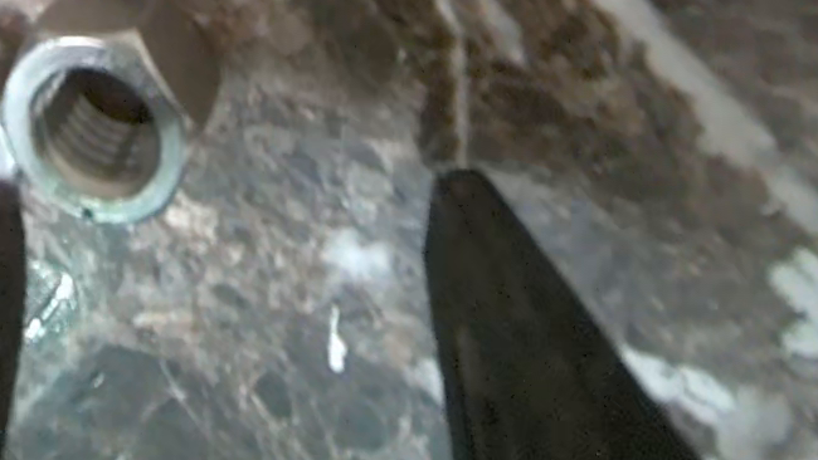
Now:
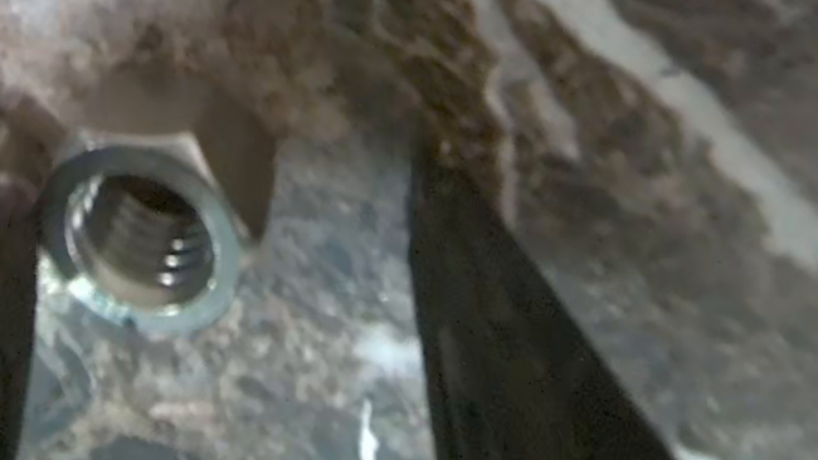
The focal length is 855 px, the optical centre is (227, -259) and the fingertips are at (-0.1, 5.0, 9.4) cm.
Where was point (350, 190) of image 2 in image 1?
[315, 98]
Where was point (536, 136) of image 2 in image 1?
[485, 42]
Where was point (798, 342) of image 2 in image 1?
[734, 241]
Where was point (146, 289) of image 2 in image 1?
[102, 183]
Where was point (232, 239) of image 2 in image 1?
[176, 130]
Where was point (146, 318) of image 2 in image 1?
[112, 217]
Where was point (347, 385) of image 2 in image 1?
[316, 290]
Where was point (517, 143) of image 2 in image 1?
[467, 49]
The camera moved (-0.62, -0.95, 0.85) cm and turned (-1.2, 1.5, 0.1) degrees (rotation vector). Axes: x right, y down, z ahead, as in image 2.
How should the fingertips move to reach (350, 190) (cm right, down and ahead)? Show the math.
Same point in image 1: (315, 98)
Lens distortion: small
Without the rotation = (315, 98) rotated by (1.2, -1.5, -0.1) degrees = (292, 76)
Shift in y = 76 - 190 = -114 px
Pixels from centre = 76 - (-259) = 335 px
Depth = (focal length * move down - pixels from centre * move ahead) / shift = (855 * (-0.95) - 335 * 0.85) / (-114) = (-812.25 - 284.75) / (-114) = -1097 / (-114) = 9.6 cm
Right of the camera: about 1.4 cm
Down from the camera: about 4.8 cm
From the fingertips = (right, down, depth) - fingertips = (1.4, 4.8, 9.6) - (-0.1, 5.0, 9.4) = (1.5, -0.2, 0.2) cm
Would the fingertips close on that exact spot? yes
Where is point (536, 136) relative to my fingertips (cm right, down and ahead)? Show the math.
Same point in image 1: (485, 42)
Lens distortion: small
Without the rotation = (485, 42) rotated by (1.2, -1.5, -0.1) degrees = (460, 19)
Shift in y = 19 - 136 = -117 px
Pixels from centre = 19 - (-259) = 278 px
Depth = (focal length * move down - pixels from centre * move ahead) / shift = (855 * (-0.95) - 278 * 0.85) / (-117) = (-812.25 - 236.3) / (-117) = -1048.55 / (-117) = 9.0 cm
Right of the camera: about 3.2 cm
Down from the camera: about 3.9 cm
From the fingertips = (right, down, depth) - fingertips = (3.2, 3.9, 9.0) - (-0.1, 5.0, 9.4) = (3.3, -1.1, -0.4) cm
Would the fingertips close on that exact spot? maybe
